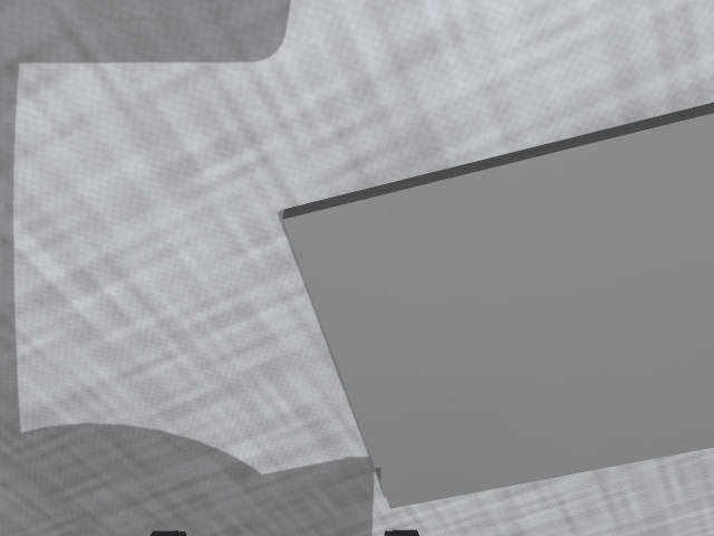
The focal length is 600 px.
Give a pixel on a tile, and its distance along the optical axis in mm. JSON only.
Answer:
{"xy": [524, 308], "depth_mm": 95}

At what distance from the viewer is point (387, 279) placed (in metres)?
0.091

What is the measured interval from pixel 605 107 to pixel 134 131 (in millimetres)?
63

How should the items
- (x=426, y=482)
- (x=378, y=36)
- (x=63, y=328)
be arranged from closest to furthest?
(x=378, y=36), (x=63, y=328), (x=426, y=482)

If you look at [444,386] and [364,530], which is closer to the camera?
[444,386]

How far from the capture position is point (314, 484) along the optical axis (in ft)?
0.399

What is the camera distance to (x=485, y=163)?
0.083 metres

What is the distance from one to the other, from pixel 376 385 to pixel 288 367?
0.051ft

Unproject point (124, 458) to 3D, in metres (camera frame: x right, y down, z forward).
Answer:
(-0.045, 0.036, 0.115)

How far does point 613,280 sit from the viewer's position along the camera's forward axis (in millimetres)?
92

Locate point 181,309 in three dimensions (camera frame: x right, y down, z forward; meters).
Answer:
(-0.028, 0.007, 0.096)

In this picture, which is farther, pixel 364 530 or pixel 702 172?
pixel 364 530

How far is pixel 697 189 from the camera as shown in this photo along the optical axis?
3.31 inches

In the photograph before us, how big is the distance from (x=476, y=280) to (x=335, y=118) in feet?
0.106

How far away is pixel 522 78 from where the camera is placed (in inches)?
3.06

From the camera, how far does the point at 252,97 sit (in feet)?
0.255

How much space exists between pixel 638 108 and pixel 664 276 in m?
0.027

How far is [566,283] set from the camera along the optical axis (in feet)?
0.302
